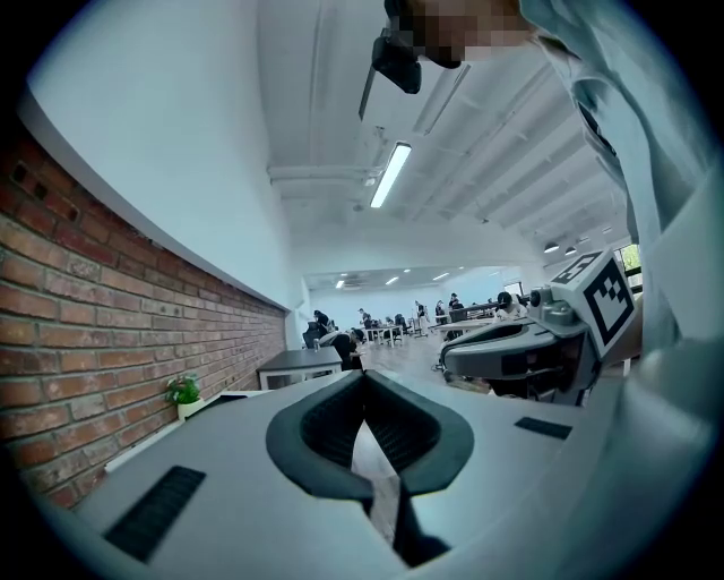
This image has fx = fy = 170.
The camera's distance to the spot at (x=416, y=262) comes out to 3.82 meters.
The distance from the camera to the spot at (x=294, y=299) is 3.20 meters.
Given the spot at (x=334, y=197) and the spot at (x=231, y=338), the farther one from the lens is the spot at (x=334, y=197).
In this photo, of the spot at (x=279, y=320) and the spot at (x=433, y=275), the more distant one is the spot at (x=433, y=275).
